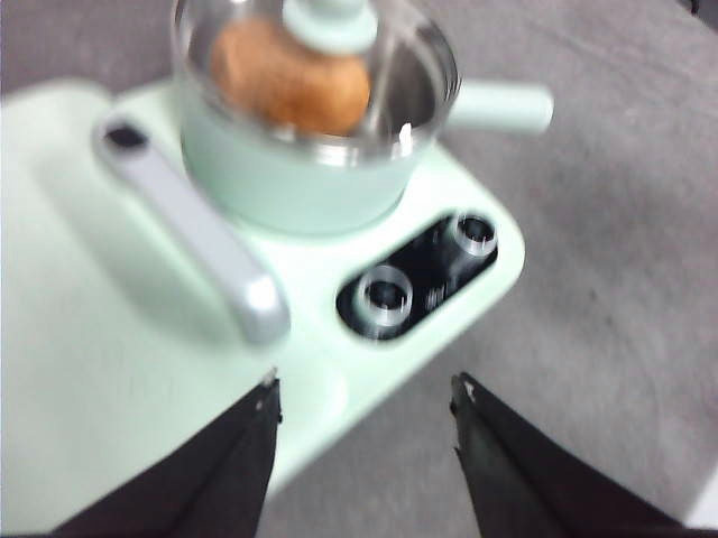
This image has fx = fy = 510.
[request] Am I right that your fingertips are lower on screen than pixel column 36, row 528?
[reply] No.
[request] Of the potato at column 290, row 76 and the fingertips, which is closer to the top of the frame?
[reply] The potato at column 290, row 76 is closer to the top edge than the fingertips.
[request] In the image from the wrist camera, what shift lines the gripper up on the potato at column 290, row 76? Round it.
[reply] The sideways and vertical offset from the gripper's axis to the potato at column 290, row 76 is 4 centimetres left and 7 centimetres up.
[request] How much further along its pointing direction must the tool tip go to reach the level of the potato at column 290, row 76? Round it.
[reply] The forward offset of the potato at column 290, row 76 from the gripper's fingertips along the tool axis is 19 centimetres.
